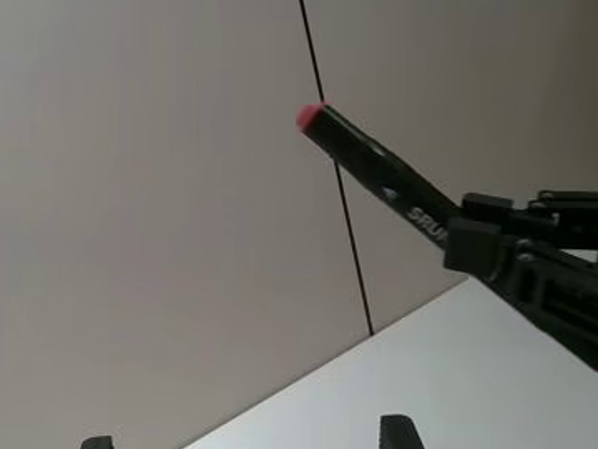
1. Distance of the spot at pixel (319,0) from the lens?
roughly 0.560 metres
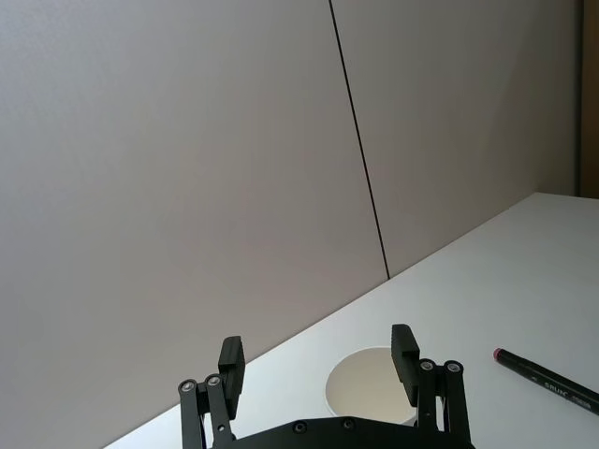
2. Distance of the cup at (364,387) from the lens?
roughly 0.323 metres
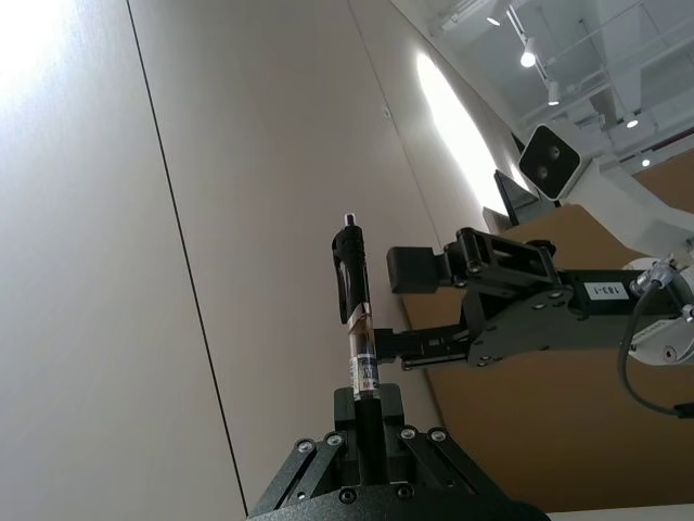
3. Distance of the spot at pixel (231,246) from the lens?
roughly 0.655 metres
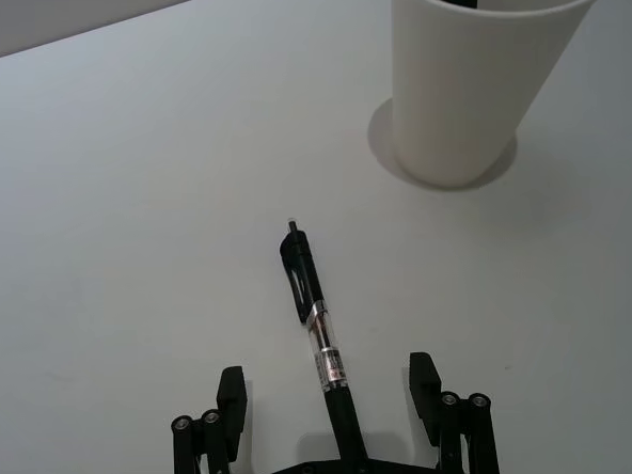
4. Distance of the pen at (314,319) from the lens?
roughly 0.215 metres
